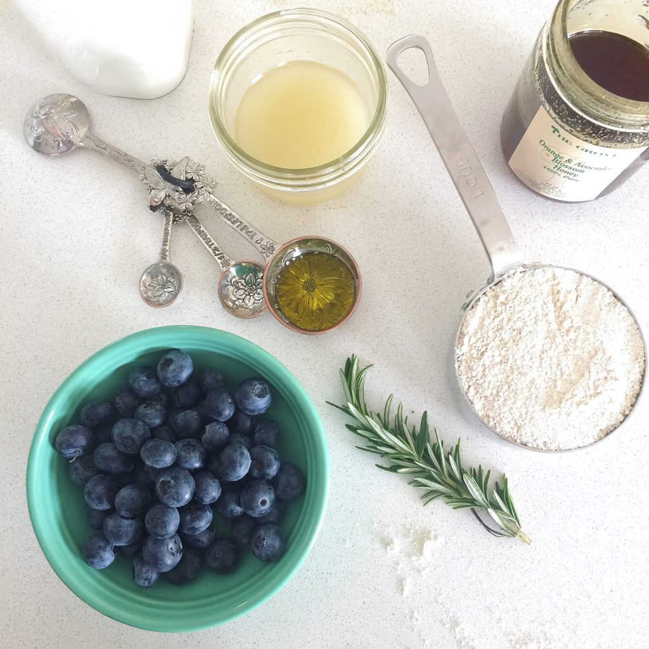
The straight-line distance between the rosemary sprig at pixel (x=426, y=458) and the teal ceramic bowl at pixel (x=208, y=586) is 116 mm.
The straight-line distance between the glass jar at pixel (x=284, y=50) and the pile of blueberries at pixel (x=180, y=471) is 207 mm.
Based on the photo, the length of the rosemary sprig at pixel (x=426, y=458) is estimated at 117 mm.
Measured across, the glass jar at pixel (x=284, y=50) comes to 82 mm.
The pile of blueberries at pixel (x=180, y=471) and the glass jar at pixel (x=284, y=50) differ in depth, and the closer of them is the pile of blueberries.
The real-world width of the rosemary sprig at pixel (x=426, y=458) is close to 25 mm.
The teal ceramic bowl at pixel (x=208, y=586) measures 131 mm across.
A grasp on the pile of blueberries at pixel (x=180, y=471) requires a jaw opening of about 106 mm.
